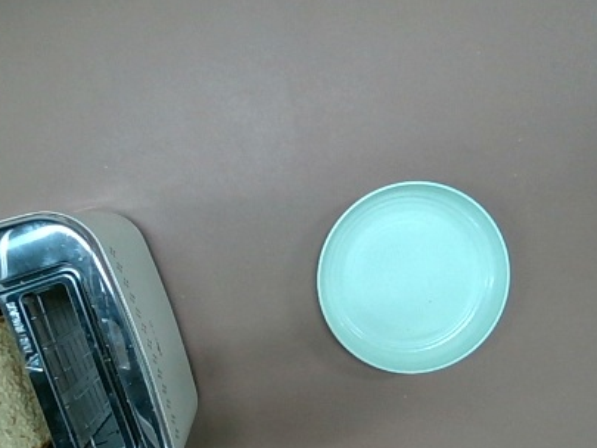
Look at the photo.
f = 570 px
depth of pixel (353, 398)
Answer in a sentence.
From where the picture was taken, pixel (353, 398) is about 611 millimeters away.
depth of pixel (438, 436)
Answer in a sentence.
From where the picture was taken, pixel (438, 436) is about 619 millimeters away.
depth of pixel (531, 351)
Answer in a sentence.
From where the picture was taken, pixel (531, 351) is about 623 millimeters away.
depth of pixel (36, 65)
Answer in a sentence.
From where the picture was taken, pixel (36, 65) is about 580 millimeters away.
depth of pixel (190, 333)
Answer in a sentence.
From where the picture was taken, pixel (190, 333) is about 598 millimeters away.
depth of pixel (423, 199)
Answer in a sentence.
From where the picture was taken, pixel (423, 199) is about 600 millimeters away.
